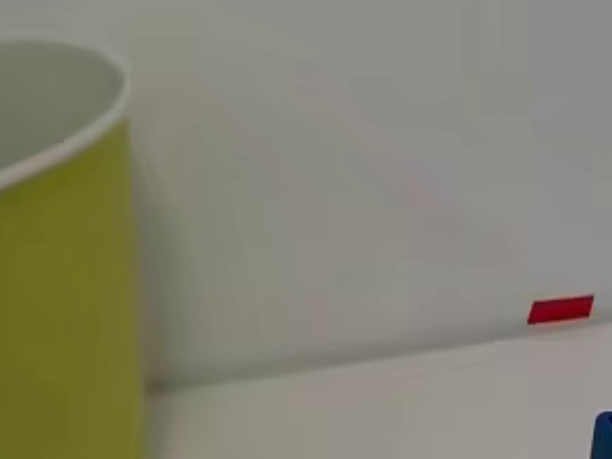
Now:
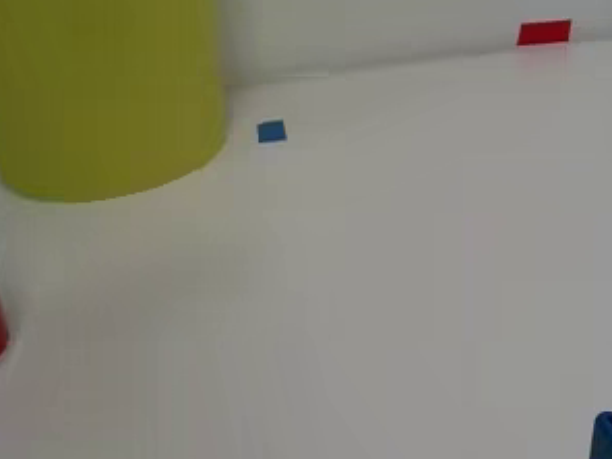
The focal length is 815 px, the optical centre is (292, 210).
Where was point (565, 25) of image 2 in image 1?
[586, 302]
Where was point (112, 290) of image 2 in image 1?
out of view
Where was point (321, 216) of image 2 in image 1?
out of view
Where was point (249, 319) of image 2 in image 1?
out of view
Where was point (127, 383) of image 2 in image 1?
out of view
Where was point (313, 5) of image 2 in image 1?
[270, 292]
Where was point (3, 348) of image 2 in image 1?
out of view
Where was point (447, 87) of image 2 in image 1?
[441, 419]
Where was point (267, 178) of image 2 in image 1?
out of view
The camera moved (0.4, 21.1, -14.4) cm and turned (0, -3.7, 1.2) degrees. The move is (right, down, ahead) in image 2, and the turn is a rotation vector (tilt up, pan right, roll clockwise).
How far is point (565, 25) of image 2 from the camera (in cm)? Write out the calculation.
Same point in image 1: (586, 302)
Lens distortion: small
Without the rotation = (586, 302) rotated by (0, 3.7, -1.2) degrees = (649, 298)
Shift in y = 298 - 25 = 273 px
Pixels from centre = 298 - 210 = 88 px
Depth = (focal length × move down - pixels from centre × move ahead) / shift = (815 × 21.1 - 88 × (-14.4)) / 273 = (17196.5 - (-1267.2)) / 273 = 18463.7 / 273 = 67.6 cm
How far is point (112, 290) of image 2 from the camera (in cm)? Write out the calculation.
Same point in image 1: out of view, so can't triangulate
Depth ≈ 39.8 cm
